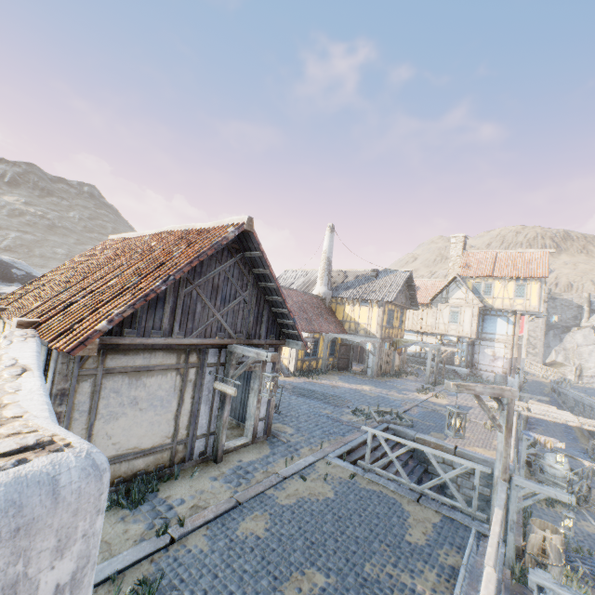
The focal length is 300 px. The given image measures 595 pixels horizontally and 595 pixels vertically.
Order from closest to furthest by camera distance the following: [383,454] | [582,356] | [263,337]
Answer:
[263,337] → [383,454] → [582,356]

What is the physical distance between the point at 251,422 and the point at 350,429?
13.7 ft

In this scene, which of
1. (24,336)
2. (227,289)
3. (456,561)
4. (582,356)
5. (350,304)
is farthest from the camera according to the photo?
(582,356)

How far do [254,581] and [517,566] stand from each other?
9994mm

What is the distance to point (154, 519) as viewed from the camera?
5.32 metres

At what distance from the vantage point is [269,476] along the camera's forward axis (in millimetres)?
7082

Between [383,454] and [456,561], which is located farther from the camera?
[383,454]

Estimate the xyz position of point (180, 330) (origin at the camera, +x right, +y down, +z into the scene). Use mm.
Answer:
(-2534, 717, 6461)

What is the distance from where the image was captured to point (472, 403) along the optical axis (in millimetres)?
18312

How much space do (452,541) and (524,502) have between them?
5.78m

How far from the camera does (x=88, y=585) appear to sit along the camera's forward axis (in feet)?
4.14

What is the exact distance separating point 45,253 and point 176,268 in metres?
71.4

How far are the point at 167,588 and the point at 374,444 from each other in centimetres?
774

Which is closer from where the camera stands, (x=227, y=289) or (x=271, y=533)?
(x=271, y=533)

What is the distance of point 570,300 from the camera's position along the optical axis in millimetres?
54688

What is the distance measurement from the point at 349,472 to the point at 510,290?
2702 cm

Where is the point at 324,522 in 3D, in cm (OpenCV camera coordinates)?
(54, 440, 581)

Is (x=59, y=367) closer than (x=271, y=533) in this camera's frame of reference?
Yes

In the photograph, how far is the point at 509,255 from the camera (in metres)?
29.1

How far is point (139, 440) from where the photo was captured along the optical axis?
6.18 meters

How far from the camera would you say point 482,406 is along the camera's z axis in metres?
6.19

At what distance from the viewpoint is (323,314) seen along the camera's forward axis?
23.8 metres

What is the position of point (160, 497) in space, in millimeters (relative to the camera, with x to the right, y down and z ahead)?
(-2724, 3980, 5910)
